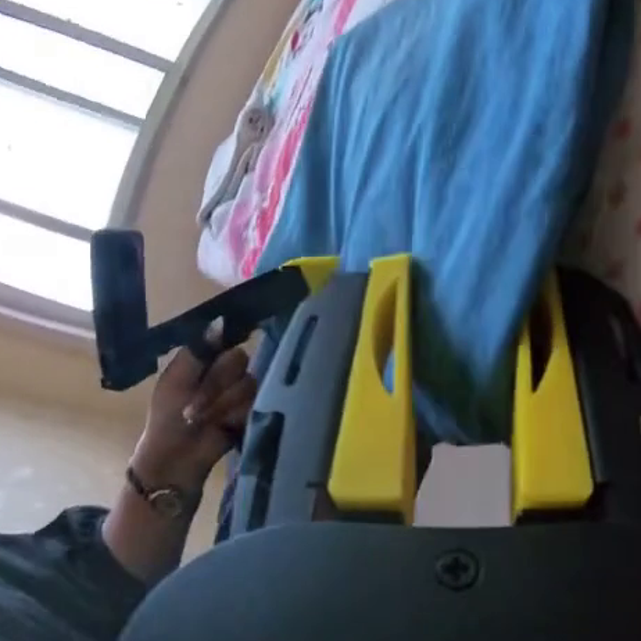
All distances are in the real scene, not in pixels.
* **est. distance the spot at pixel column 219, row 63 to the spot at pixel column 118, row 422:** 1.69 m.
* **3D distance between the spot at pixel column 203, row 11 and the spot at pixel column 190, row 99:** 0.67 m.
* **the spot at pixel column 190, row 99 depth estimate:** 1.65 m.
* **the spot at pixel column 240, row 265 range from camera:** 0.64 m.
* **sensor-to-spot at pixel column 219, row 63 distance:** 1.64 m.
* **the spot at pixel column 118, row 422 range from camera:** 1.69 m.
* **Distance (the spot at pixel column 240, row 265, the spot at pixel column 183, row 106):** 1.44 m.
